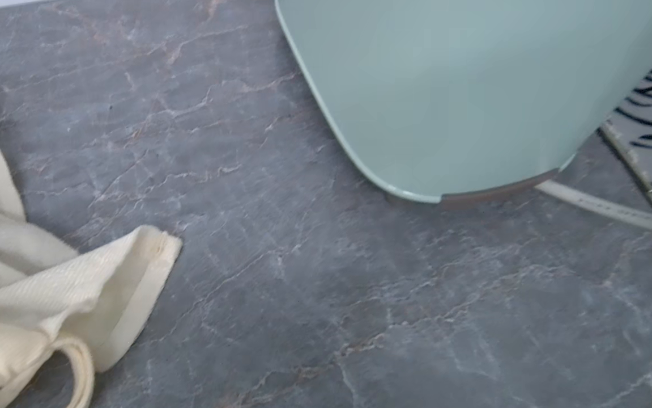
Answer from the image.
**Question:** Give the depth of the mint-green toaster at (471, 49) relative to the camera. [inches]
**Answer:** 6.5in

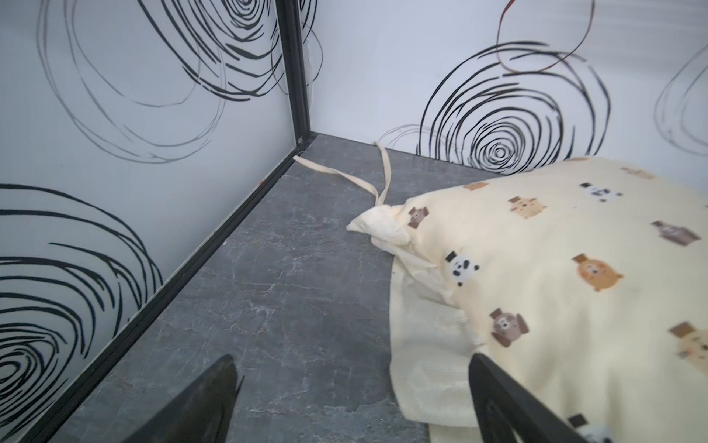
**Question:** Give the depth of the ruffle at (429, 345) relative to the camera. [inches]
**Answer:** 10.0in

